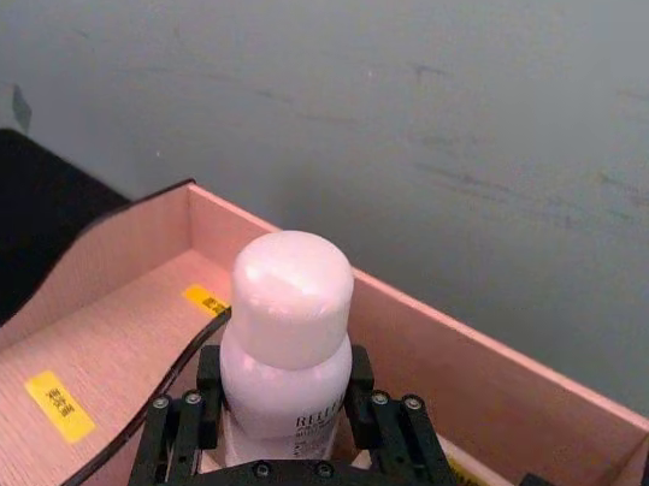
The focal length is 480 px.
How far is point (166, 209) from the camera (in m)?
0.321
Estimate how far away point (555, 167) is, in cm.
25.2
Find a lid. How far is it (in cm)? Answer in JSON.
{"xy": [291, 279], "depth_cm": 12.1}
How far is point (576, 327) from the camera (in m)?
0.277
